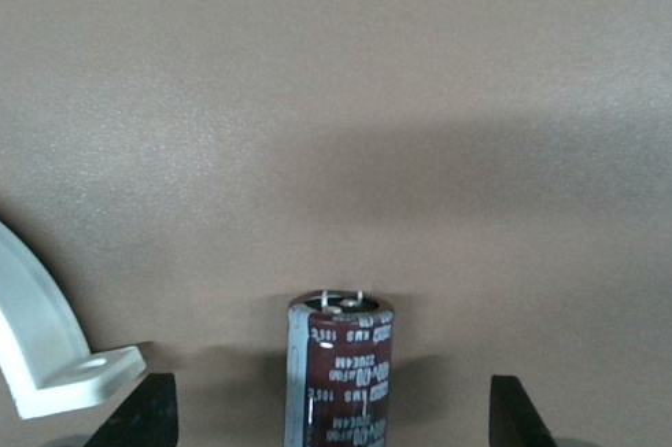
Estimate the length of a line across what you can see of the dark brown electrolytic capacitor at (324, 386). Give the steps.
True span ≈ 2.8 cm
Opposite edges: (285, 384), (389, 391)
Span in pixels = sqrt((389 - 285)^2 + (391 - 384)^2) = 104 px
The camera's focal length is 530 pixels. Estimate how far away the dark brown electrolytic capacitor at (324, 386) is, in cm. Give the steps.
Distance from the camera = focal length * true span / span in pixels = 530 * 2.8 / 104 = 14.3 cm
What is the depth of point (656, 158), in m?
0.164
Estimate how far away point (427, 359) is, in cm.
16.8
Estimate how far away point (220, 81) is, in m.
0.161
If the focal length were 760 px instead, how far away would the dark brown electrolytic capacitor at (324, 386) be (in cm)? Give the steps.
Distance from the camera = focal length * true span / span in pixels = 760 * 2.8 / 104 = 20.5 cm
